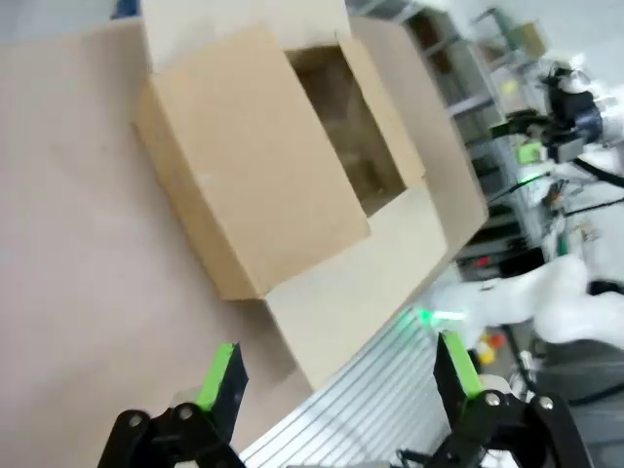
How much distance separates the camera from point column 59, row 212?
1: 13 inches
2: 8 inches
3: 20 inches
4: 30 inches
1
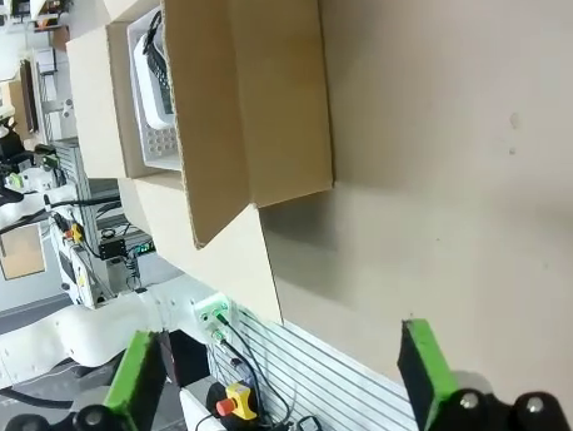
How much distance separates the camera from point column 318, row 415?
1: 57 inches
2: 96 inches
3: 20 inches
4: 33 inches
4
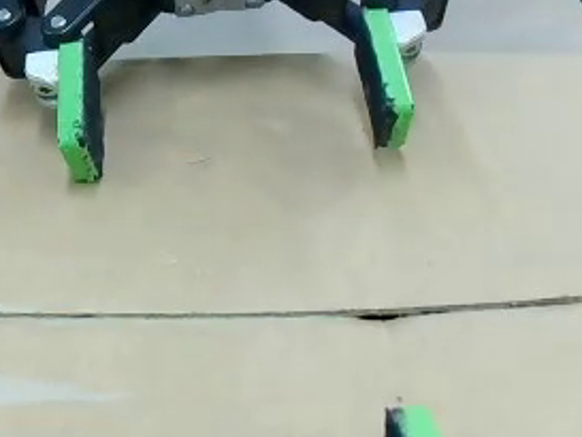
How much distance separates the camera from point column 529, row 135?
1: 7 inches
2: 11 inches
2
